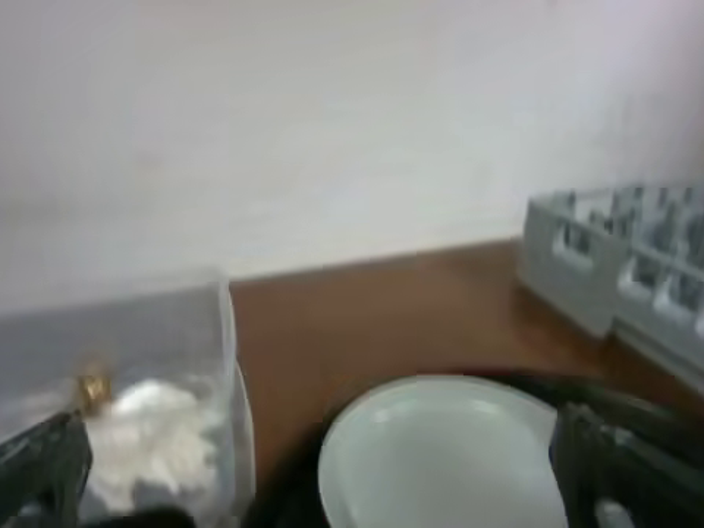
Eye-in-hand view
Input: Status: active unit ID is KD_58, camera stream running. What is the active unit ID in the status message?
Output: The active unit ID is KD_58.
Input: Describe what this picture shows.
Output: A blurry view of a brown surface against a pale wall, with a clear plastic container, a white plate on a dark round item, and a grey rack.
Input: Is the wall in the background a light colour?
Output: Yes, it is whitish.
Input: Between the plate at (442, 455) and the spot at pixel (588, 85), which is nearer the lens?
Output: the plate at (442, 455)
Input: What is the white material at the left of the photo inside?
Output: The white material is inside a clear plastic container.
